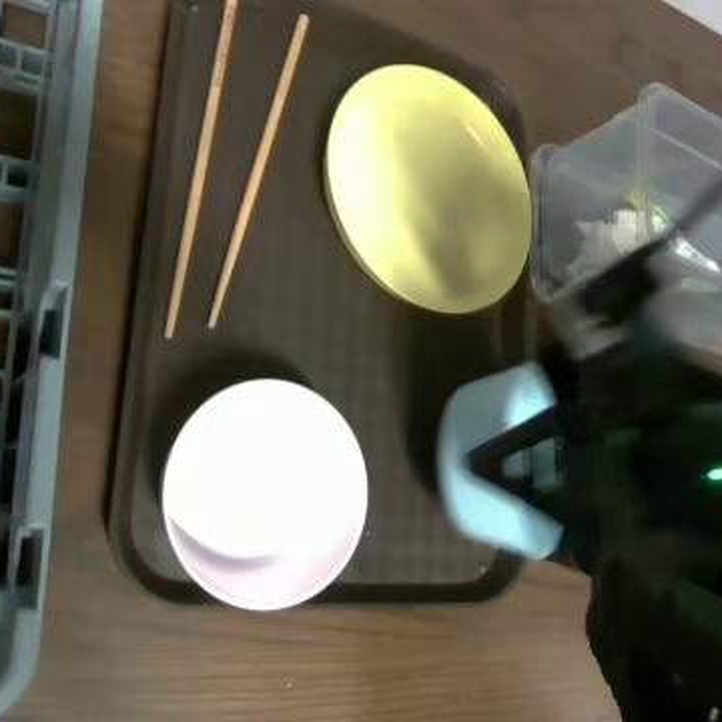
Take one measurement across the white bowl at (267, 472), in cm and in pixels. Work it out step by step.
True span ≈ 12.1 cm
Edge pixels: (264, 380), (264, 608)
Apparent span = 608 - 380 = 228 px
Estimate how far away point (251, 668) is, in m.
0.376
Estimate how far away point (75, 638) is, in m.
0.338
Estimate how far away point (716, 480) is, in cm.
24.8
